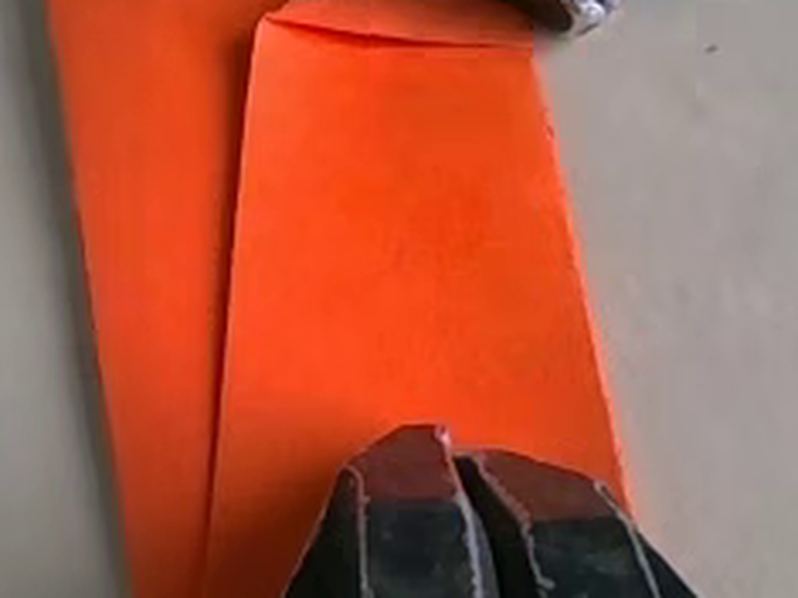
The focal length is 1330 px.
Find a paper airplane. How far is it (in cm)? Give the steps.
Position in the image: (371, 242)
Edge pixels: (86, 301), (573, 229)
Size in the image = sqrt((573 - 86)^2 + (301 - 229)^2) = 492 px
True size: about 4.5 cm
Depth = focal length * true size / size in the image = 1330 * 4.5 / 492 = 12.2 cm
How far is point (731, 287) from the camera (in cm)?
11.3
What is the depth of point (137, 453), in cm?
11.3
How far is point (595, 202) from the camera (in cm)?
11.8
